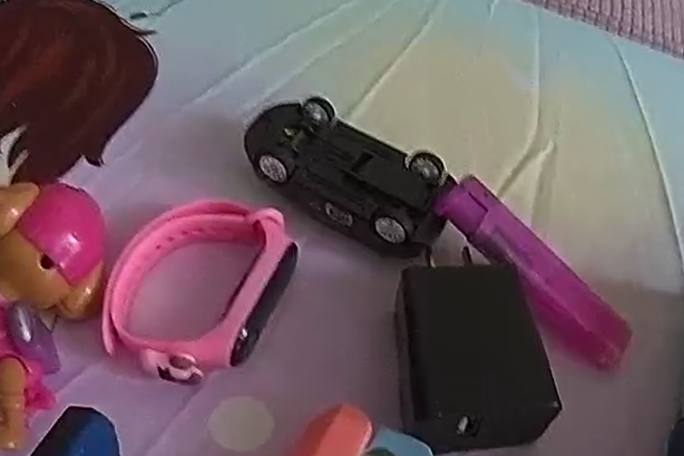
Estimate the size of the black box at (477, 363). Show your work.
Actual size ~ 5.5 cm
Edges: (468, 265), (485, 448)
Size in the image = sqrt((485 - 468)**2 + (448 - 265)**2) = 184 px
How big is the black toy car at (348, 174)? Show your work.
Actual size ~ 7.5 cm
Edges: (249, 124), (444, 223)
Size in the image = sqrt((444 - 249)**2 + (223 - 124)**2) = 219 px
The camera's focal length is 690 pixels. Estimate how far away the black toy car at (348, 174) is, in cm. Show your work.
Depth = focal length * actual size / size in the image = 690 * 7.5 / 219 = 23.6 cm
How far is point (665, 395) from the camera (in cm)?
21.5
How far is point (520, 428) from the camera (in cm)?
18.9
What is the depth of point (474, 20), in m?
0.33
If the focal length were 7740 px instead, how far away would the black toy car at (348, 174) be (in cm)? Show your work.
Depth = focal length * actual size / size in the image = 7740 * 7.5 / 219 = 265.1 cm
